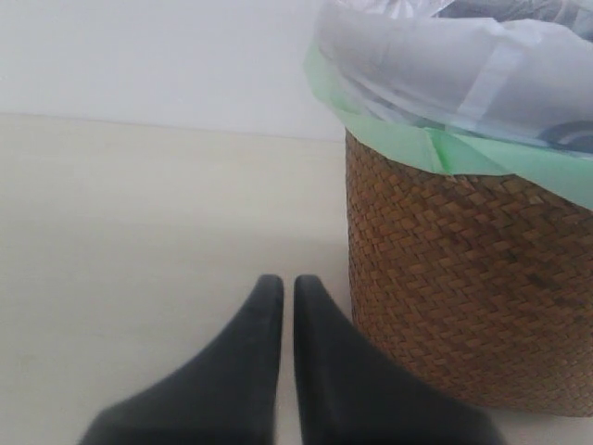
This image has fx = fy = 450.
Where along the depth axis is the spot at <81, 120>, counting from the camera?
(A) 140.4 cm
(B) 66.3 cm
B
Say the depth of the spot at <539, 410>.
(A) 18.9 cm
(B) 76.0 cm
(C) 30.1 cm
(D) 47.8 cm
C
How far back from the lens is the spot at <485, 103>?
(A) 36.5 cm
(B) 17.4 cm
B
